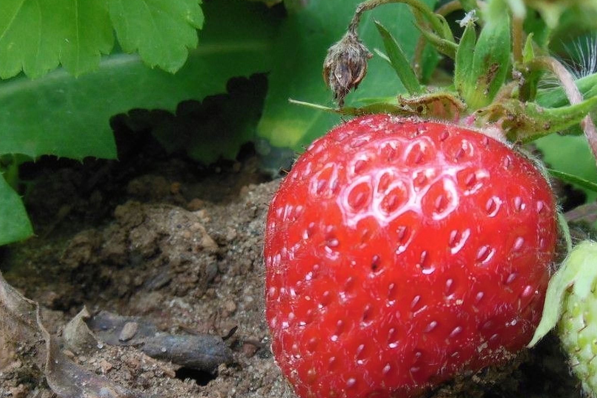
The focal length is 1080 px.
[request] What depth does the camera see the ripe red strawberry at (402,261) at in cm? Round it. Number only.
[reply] 12
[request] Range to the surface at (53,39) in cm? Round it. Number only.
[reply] 15
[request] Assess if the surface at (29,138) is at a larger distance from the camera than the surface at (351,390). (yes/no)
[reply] yes
